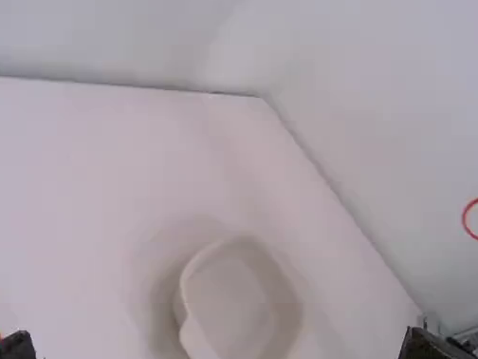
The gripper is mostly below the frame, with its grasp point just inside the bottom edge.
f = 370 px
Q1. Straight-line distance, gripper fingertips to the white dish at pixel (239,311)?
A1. 34.1cm

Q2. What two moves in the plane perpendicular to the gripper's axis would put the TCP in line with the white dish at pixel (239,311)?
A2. 2.5cm to the right, 21.5cm down

